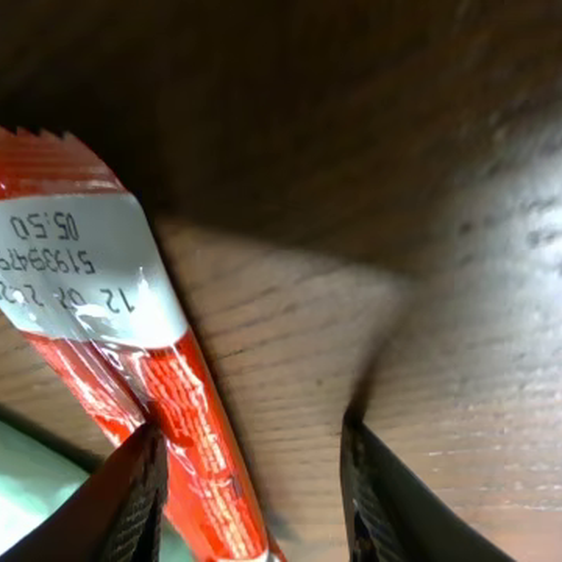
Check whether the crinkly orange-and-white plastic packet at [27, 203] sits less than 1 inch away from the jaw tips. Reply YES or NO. NO.
